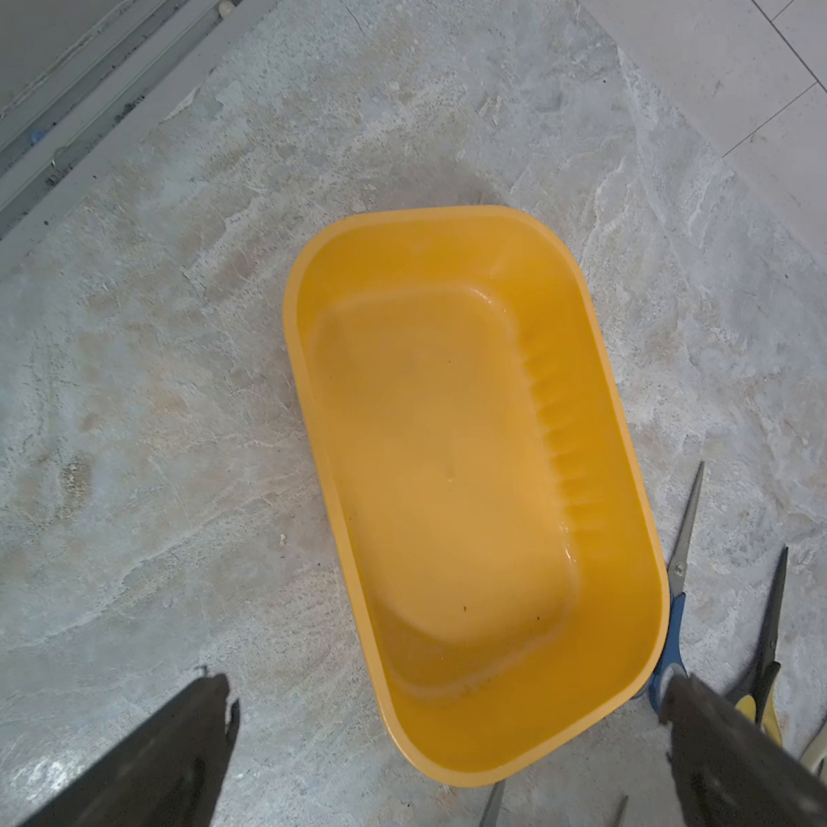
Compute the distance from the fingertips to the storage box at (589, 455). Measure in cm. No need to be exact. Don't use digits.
twenty centimetres
